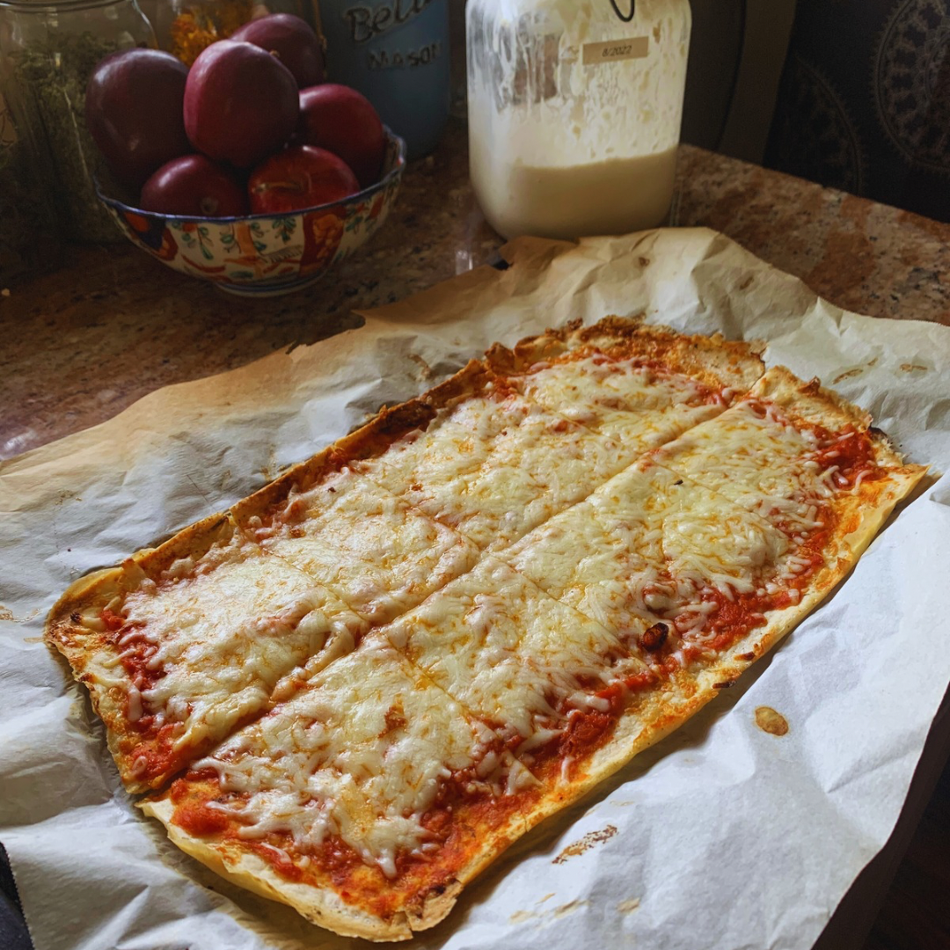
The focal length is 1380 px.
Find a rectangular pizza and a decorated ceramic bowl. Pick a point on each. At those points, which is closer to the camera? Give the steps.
Rectangular pizza: at (472, 610), depth: about 56.7 cm
Decorated ceramic bowl: at (267, 237), depth: about 67.8 cm
Depths: 56.7 < 67.8
Closer to the camera: rectangular pizza
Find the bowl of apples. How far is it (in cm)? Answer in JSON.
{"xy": [242, 158], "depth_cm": 69.4}
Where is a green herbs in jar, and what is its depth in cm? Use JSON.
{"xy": [67, 126], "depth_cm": 72.5}
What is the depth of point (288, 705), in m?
0.538
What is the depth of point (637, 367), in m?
0.689
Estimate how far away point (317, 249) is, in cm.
69.8
